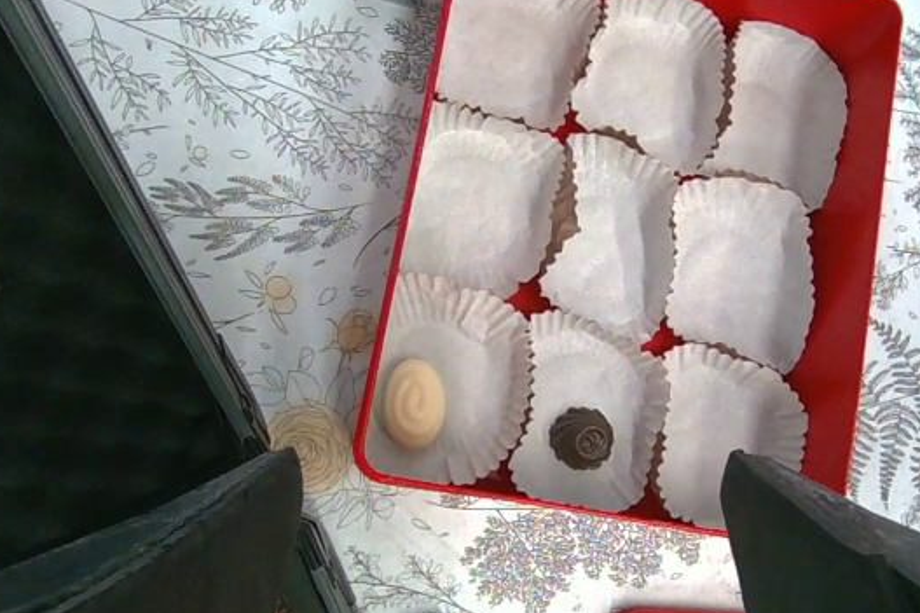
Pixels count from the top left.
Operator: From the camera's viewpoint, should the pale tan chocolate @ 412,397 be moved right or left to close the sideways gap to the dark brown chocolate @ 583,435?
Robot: right
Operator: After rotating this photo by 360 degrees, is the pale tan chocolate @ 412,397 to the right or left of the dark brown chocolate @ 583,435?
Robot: left
